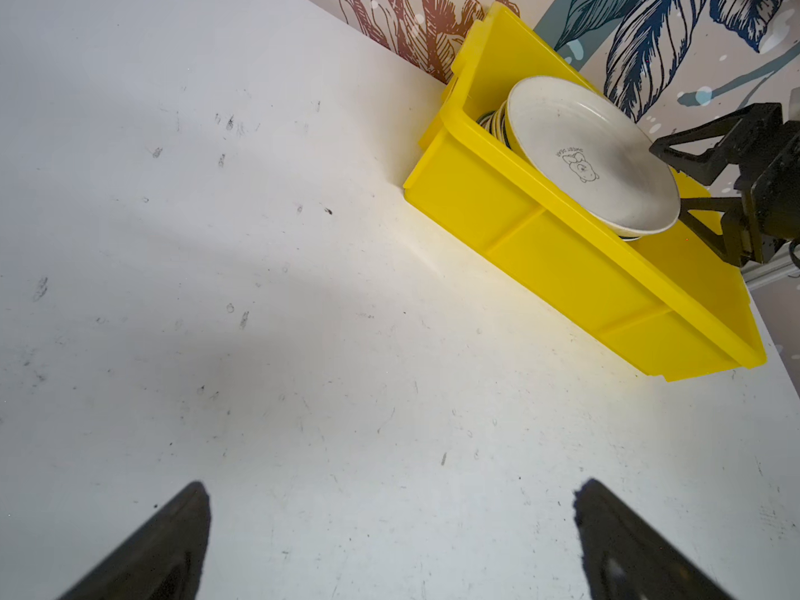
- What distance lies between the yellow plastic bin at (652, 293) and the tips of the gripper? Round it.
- Approximately 33 cm.
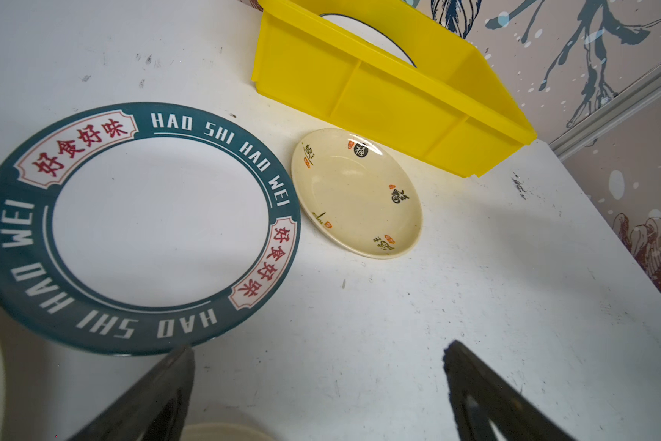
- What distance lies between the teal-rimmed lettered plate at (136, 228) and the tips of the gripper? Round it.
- Approximately 15 cm.
